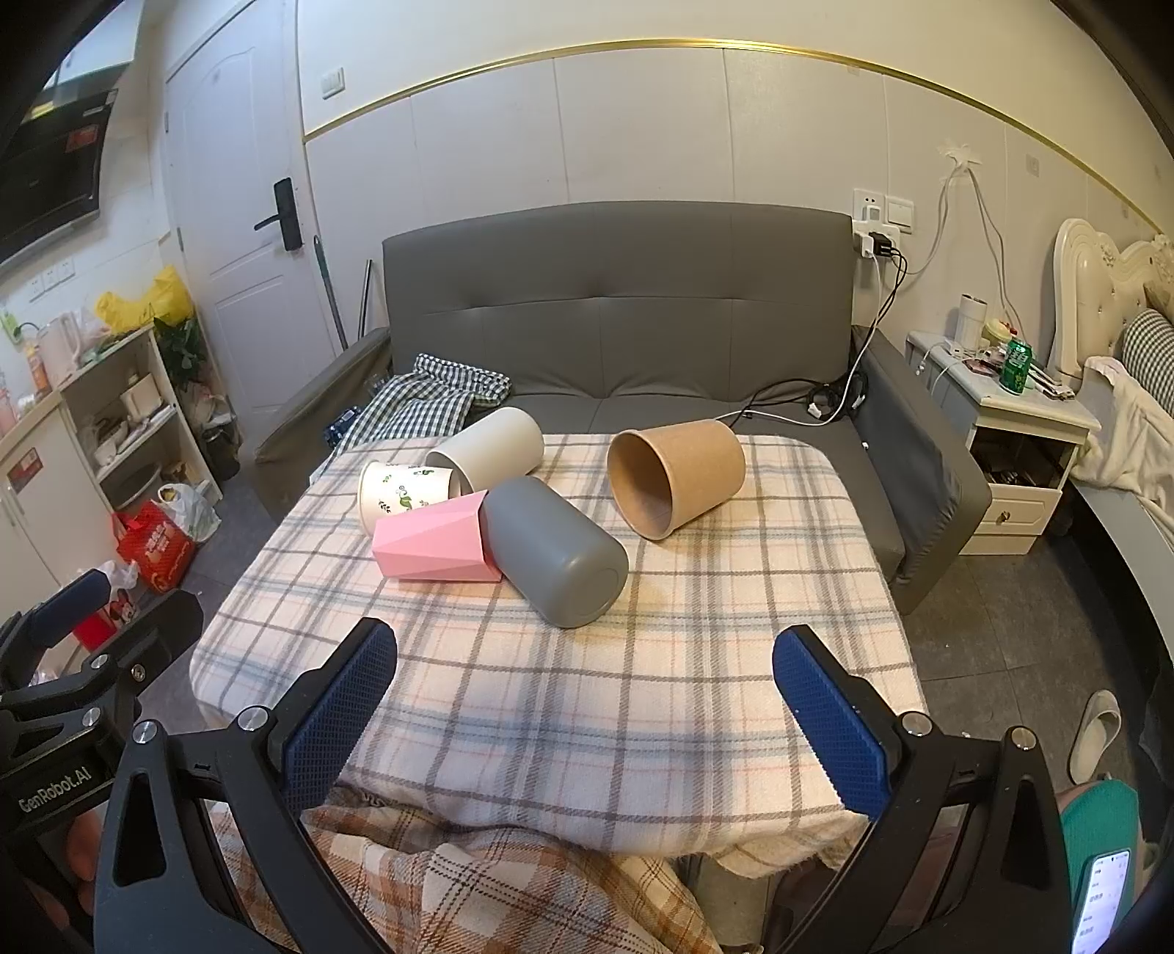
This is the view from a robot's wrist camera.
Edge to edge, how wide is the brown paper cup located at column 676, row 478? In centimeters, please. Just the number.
7.8
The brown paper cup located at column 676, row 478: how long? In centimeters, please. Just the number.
11.7
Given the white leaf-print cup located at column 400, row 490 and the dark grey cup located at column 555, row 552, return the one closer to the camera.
dark grey cup
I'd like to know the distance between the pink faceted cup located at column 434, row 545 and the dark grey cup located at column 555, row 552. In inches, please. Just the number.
3.8
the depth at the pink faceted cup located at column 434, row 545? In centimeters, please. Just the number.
31.2
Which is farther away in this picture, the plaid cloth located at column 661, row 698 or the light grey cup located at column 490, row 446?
light grey cup
